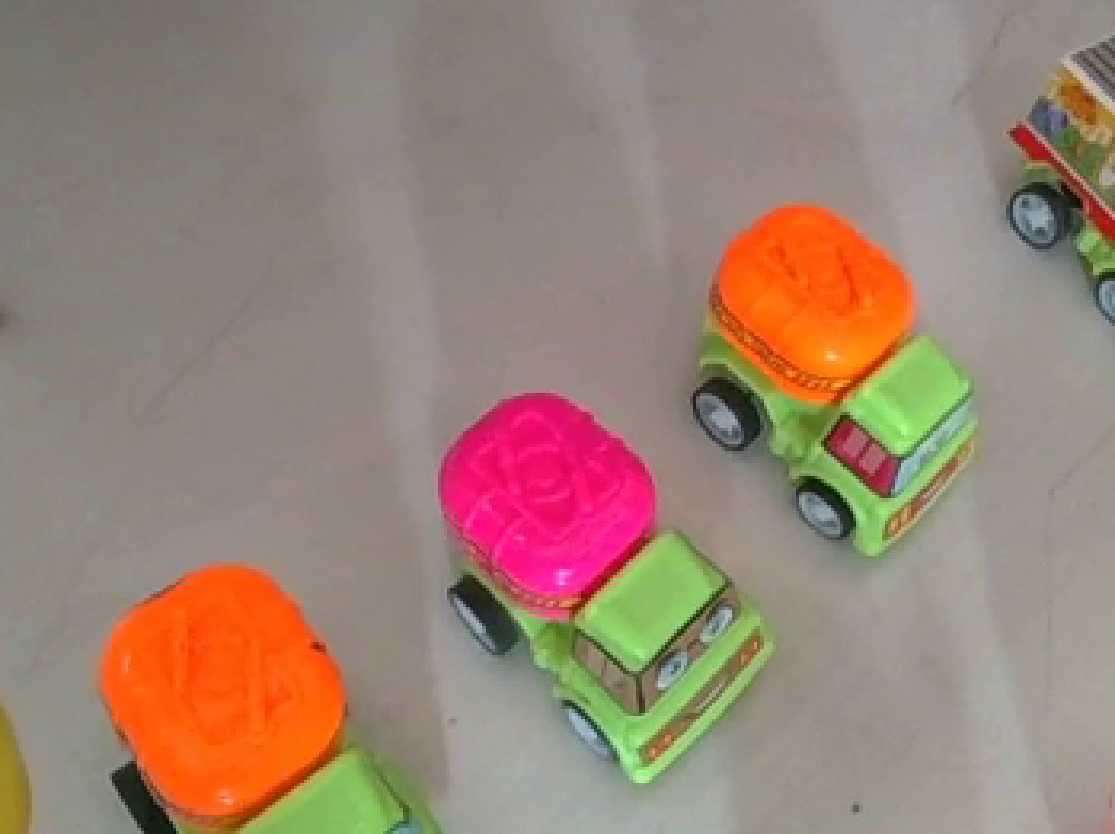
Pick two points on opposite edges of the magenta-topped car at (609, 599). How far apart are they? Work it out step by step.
Physical span ≈ 5.5 cm
Edge pixels: (453, 444), (720, 710)
Span in the image = √((720 - 453)² + (710 - 444)²) = 377 px
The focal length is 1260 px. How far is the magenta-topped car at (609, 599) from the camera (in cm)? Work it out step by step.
Distance from the camera = focal length · physical span / span in the image = 1260 · 5.5 / 377 = 18.4 cm
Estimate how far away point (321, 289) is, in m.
0.226
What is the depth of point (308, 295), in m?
0.225
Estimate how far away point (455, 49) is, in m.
0.262
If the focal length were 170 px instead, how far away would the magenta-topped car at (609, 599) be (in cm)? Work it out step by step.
Distance from the camera = focal length · physical span / span in the image = 170 · 5.5 / 377 = 2.5 cm
